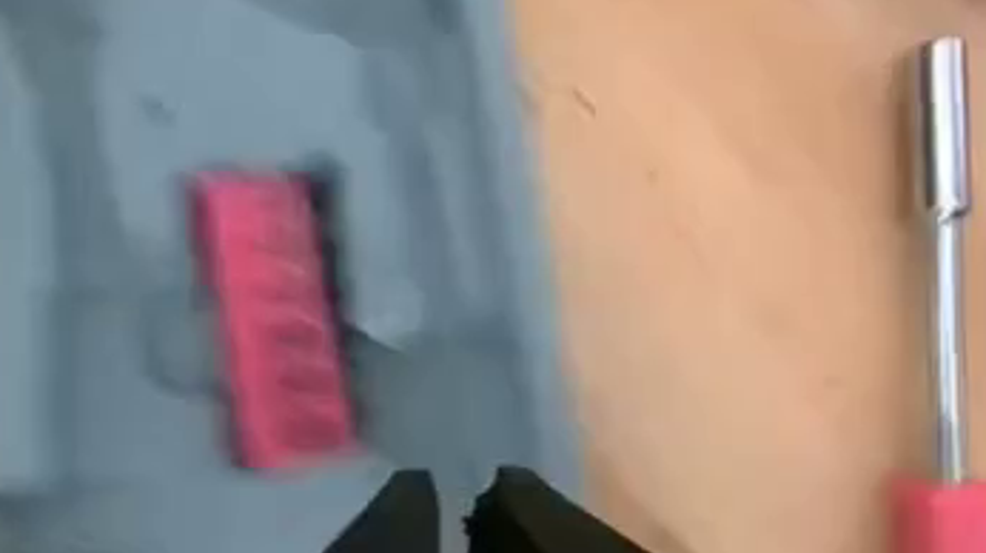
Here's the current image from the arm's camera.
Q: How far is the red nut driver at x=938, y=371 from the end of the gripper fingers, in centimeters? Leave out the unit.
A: 11.6
